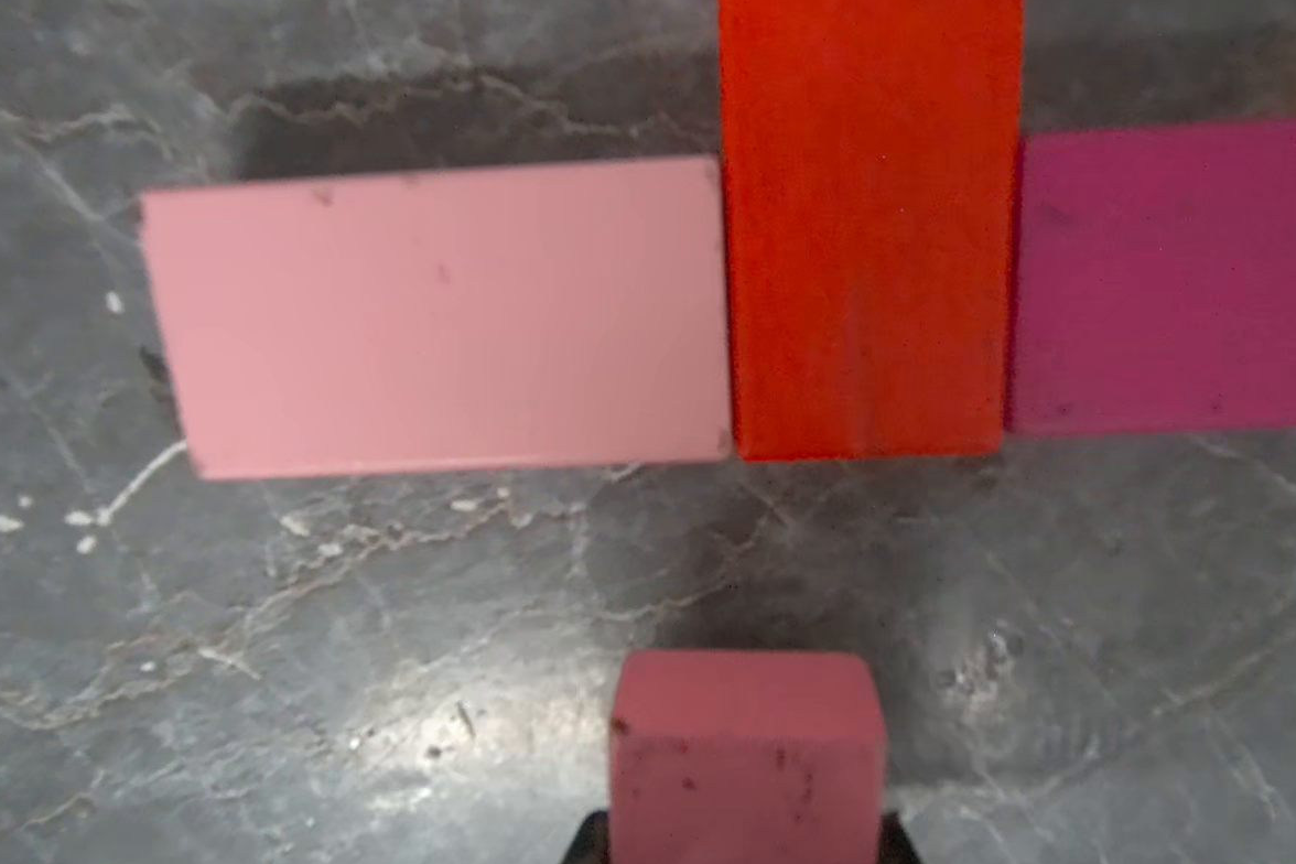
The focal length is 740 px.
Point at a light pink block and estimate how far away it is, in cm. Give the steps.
Location: (467, 319)
Opposite edges: (165, 335), (724, 307)
Size in the image = √((724 − 165)² + (335 − 307)²) = 560 px
Actual size ≈ 5.9 cm
Depth = focal length × actual size ÷ size in the image = 740 × 5.9 ÷ 560 = 7.8 cm
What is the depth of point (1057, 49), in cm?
8.2
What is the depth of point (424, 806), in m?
0.109
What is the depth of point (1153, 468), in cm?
9.3
